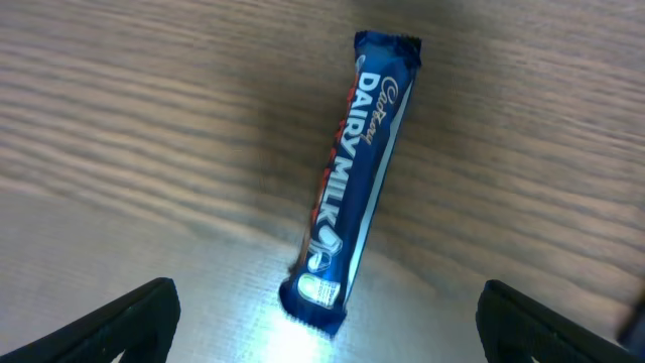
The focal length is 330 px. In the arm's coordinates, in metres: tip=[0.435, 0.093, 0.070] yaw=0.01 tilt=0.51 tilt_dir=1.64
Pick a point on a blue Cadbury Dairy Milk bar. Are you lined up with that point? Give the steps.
Blue Cadbury Dairy Milk bar: pixel (316, 287)
Going straight down, the gripper lands at: (326, 261)
Offset right in the image ≈ -0.004 m
Offset up in the image ≈ -0.012 m
Image right, in the arm's axes = (cos(yaw), sin(yaw)) = (cos(0.01), sin(0.01)) = (1.000, 0.010)
Image up, in the arm's axes = (-sin(yaw), cos(yaw)) = (-0.010, 1.000)
Move = offset right × image right + offset up × image up = -0.004 × (1.000, 0.010) + (-0.012) × (-0.010, 1.000) = (-0.004, -0.012) m
Target = tip + move = (0.435, 0.093) + (-0.004, -0.012) = (0.431, 0.081) m
Length of the move = √((-0.004)² + (-0.012)²) = 0.013 m
Lined up (within 0.02 m)? 0.013 < 0.02, so yes
